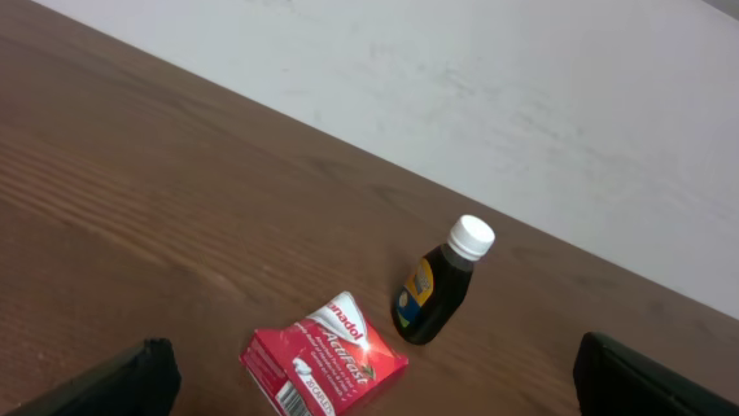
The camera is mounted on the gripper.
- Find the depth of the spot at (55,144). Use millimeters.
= 359
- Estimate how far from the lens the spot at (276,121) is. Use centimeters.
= 57.5
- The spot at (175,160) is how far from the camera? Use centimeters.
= 41.2
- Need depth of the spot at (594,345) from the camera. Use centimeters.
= 8.8
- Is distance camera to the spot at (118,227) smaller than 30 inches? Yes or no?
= yes
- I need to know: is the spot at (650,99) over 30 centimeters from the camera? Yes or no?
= yes
